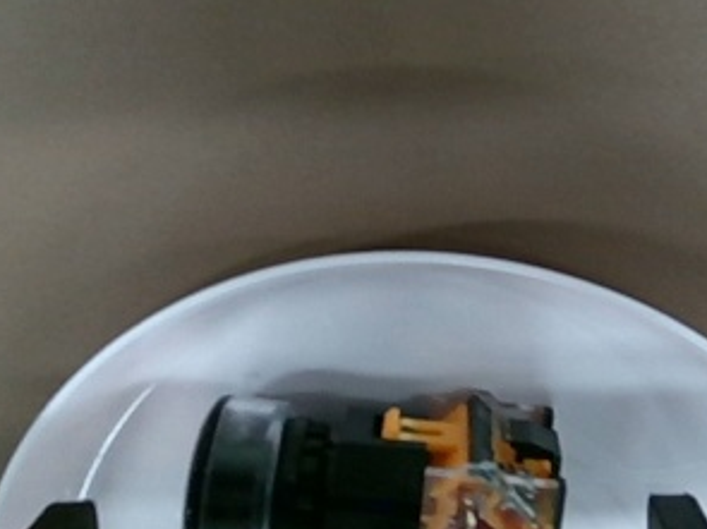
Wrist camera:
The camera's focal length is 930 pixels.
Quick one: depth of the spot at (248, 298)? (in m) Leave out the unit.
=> 0.180
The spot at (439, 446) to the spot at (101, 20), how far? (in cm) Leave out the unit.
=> 10.3
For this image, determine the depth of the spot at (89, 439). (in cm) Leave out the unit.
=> 20.0
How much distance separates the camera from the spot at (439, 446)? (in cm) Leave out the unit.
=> 17.6
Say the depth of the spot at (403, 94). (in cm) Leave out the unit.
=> 17.4
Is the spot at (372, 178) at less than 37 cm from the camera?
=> Yes.
